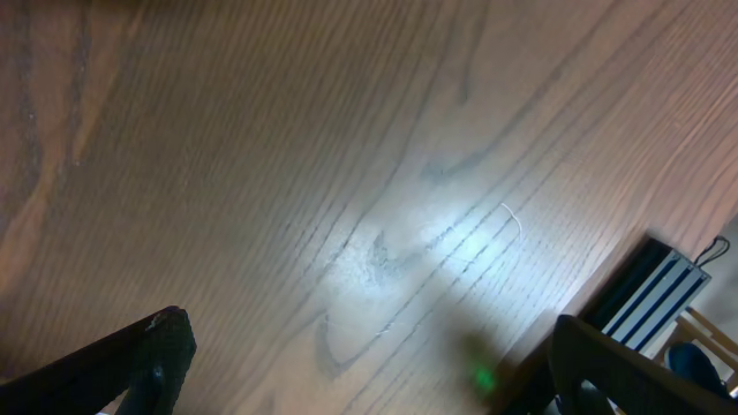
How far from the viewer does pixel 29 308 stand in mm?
228

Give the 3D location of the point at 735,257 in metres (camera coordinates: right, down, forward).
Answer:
(0.327, 0.046, 0.329)

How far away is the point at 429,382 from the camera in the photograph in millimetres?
310

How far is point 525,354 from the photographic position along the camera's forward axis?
0.32 meters

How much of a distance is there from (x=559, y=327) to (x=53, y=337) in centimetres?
29.2

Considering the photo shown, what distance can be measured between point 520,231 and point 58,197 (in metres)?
0.30

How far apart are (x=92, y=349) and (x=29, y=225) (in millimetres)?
202

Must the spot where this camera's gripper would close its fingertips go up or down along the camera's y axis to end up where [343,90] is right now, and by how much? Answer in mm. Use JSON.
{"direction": "up", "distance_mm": 103}

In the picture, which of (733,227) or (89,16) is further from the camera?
(733,227)

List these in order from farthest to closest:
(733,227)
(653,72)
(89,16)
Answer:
1. (733,227)
2. (653,72)
3. (89,16)

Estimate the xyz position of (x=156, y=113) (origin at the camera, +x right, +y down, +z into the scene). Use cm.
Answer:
(-11.5, -5.1, 20.5)

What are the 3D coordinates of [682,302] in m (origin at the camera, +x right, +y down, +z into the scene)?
(0.266, 0.081, 0.311)

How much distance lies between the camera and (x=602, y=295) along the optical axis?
314mm

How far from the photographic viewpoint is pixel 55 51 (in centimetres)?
18.7

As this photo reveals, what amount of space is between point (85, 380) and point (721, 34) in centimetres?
37.5

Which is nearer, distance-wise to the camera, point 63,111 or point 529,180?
point 63,111

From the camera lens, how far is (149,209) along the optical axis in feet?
0.73

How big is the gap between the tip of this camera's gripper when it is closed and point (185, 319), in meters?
0.05

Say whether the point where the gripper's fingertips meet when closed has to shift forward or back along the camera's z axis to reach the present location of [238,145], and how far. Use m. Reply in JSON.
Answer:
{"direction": "forward", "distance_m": 0.124}

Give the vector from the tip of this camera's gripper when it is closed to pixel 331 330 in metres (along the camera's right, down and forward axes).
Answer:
(-0.025, 0.056, 0.179)

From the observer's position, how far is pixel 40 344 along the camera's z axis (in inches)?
9.33

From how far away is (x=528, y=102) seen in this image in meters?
0.24

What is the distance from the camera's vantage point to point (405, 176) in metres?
0.24

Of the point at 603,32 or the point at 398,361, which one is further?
the point at 398,361

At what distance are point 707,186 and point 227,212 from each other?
36.4 cm

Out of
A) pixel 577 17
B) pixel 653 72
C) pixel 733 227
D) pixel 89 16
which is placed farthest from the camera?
pixel 733 227

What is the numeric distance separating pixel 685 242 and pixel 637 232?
5.4cm
